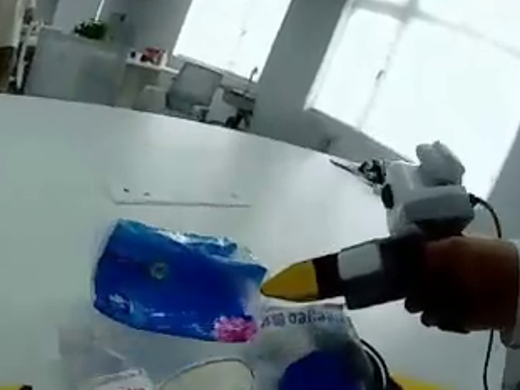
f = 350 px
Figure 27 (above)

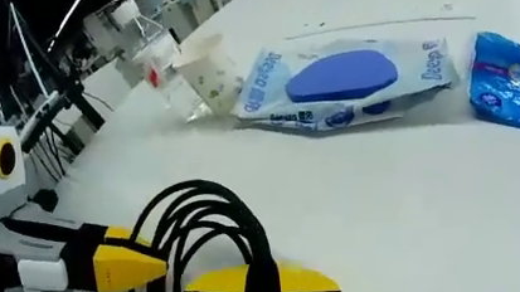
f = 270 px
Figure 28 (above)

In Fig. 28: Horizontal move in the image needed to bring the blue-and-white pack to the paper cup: left.
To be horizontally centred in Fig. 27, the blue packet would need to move right.
